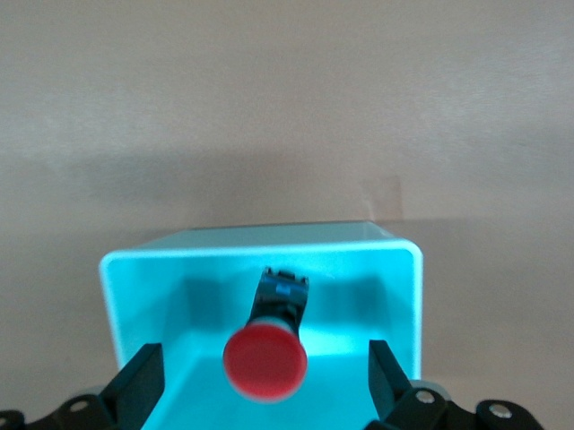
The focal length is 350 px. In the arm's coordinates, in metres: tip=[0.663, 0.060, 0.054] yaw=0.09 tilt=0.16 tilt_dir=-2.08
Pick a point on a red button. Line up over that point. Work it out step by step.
Red button: at (264, 354)
Going straight down, the gripper lands at: (267, 350)
Gap right in the picture ≈ 0.000 m
Gap up in the picture ≈ 0.003 m
Picture right, in the arm's axes = (cos(yaw), sin(yaw)) = (cos(0.09), sin(0.09)) = (0.996, 0.090)
Picture up, in the arm's axes = (-sin(yaw), cos(yaw)) = (-0.090, 0.996)
Move = gap right × picture right + gap up × picture up = 0.000 × (0.996, 0.090) + 0.003 × (-0.090, 0.996) = (0.000, 0.003) m
Goal = tip + move = (0.663, 0.060) + (0.000, 0.003) = (0.663, 0.063) m
Distance to move = √(0.000² + 0.003²) = 0.003 m
Already lined up (within 0.02 m)? 0.003 < 0.02, so yes
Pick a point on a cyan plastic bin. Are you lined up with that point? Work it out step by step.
Cyan plastic bin: at (180, 291)
Going straight down, the gripper lands at: (267, 350)
Gap right in the picture ≈ -0.066 m
Gap up in the picture ≈ 0.002 m
Picture right, in the arm's axes = (cos(yaw), sin(yaw)) = (cos(0.09), sin(0.09)) = (0.996, 0.090)
Picture up, in the arm's axes = (-sin(yaw), cos(yaw)) = (-0.090, 0.996)
Move = gap right × picture right + gap up × picture up = -0.066 × (0.996, 0.090) + 0.002 × (-0.090, 0.996) = (-0.066, -0.004) m
Goal = tip + move = (0.663, 0.060) + (-0.066, -0.004) = (0.597, 0.056) m
Distance to move = √((-0.066)² + (-0.004)²) = 0.066 m
Lined up (within 0.02 m)? 0.066 ≥ 0.02, so no
